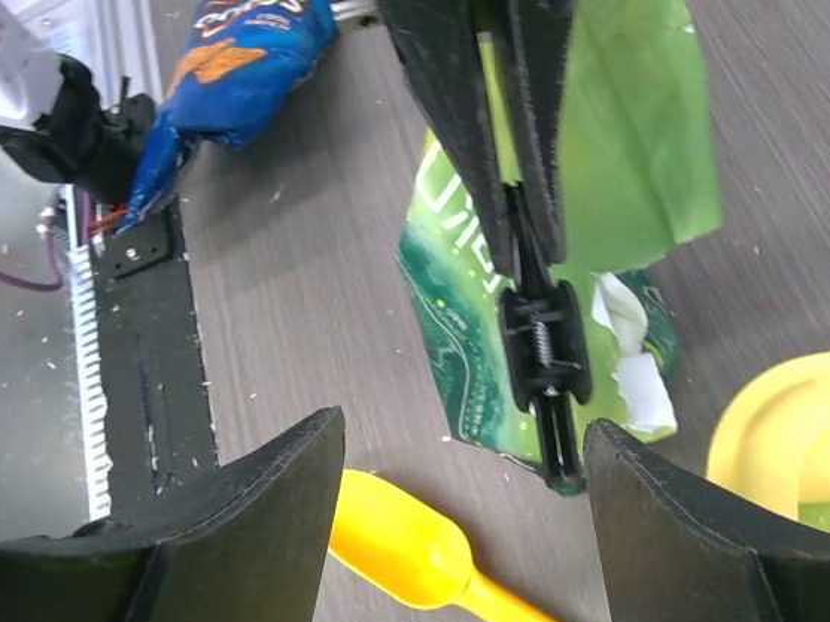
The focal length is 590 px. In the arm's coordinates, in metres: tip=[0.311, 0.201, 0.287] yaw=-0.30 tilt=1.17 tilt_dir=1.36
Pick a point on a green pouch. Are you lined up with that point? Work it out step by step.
Green pouch: at (638, 160)
Spot straight below the gripper: (553, 491)
Error right in the image ≈ 0.056 m
Error up in the image ≈ 0.121 m
Image right, in the arm's axes = (cos(yaw), sin(yaw)) = (cos(-0.30), sin(-0.30)) = (0.955, -0.296)
Image up, in the arm's axes = (-sin(yaw), cos(yaw)) = (0.296, 0.955)
Move = error right * image right + error up * image up = 0.056 * (0.955, -0.296) + 0.121 * (0.296, 0.955) = (0.089, 0.099) m
Goal = tip + move = (0.311, 0.201) + (0.089, 0.099) = (0.400, 0.300) m
Distance to move = sqrt(0.089^2 + 0.099^2) = 0.133 m
Lined up (within 0.02 m)? 0.133 >= 0.02, so no
